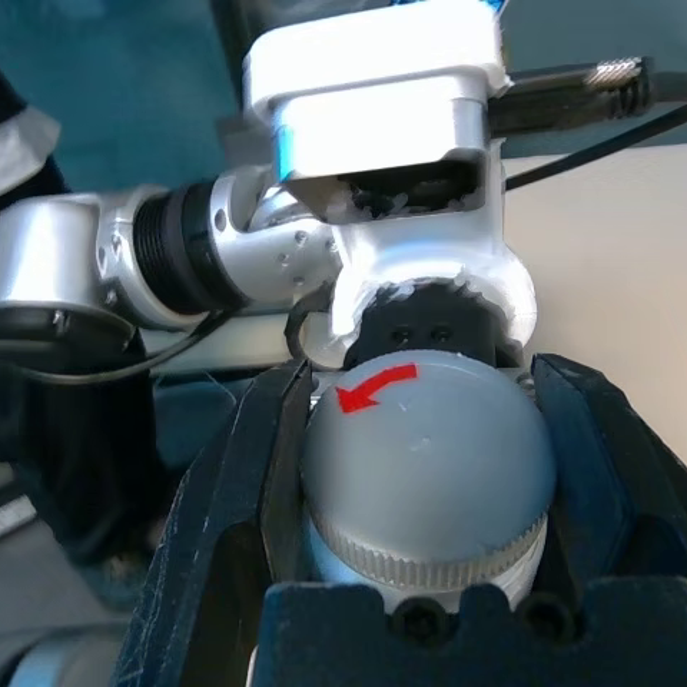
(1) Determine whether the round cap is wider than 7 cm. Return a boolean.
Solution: False
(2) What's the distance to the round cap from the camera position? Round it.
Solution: 10 cm
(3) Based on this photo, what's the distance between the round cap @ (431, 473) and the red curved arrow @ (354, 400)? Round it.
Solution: 2 cm
